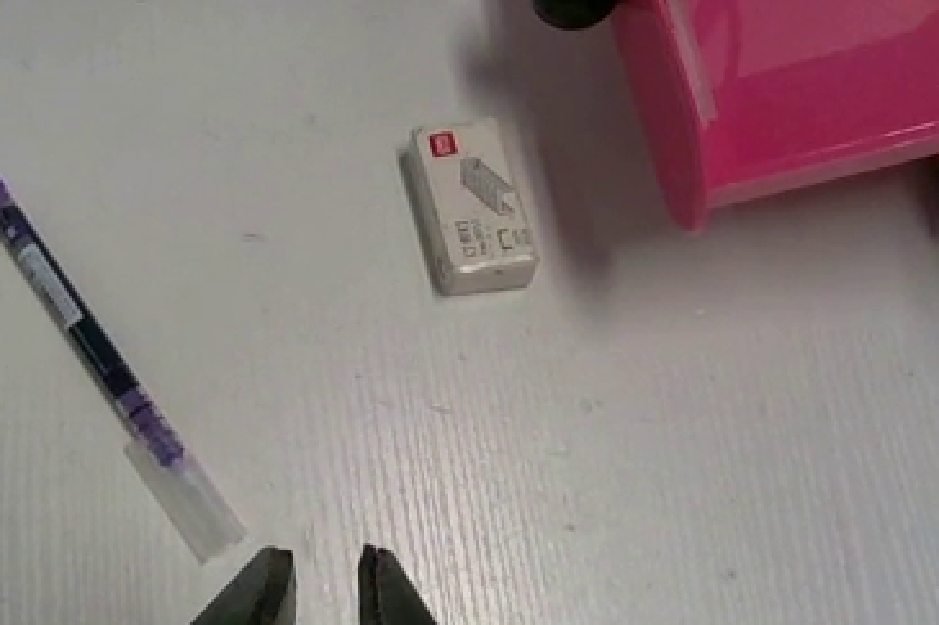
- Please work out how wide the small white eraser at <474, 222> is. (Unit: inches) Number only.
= 1.3
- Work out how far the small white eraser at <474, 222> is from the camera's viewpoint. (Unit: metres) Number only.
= 0.323
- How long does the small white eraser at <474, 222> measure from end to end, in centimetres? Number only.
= 5.6
